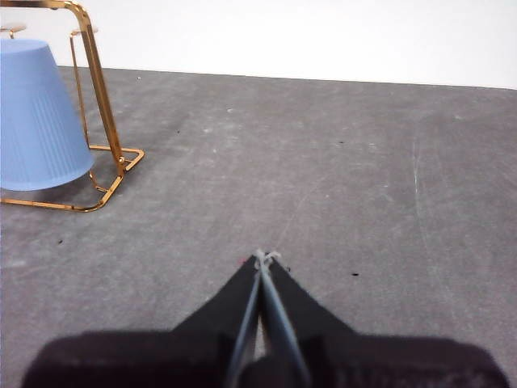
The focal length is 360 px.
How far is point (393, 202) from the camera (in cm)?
37.1
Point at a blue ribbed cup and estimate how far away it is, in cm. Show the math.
Position in the image: (45, 153)
Opposite edges: (46, 44), (46, 187)
Size in pixels = 187 - 44 = 143 px
Real size ≈ 11.4 cm
Depth = focal length * real size / size in pixels = 360 * 11.4 / 143 = 28.7 cm
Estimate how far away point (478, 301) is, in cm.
26.8
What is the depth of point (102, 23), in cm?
71.2
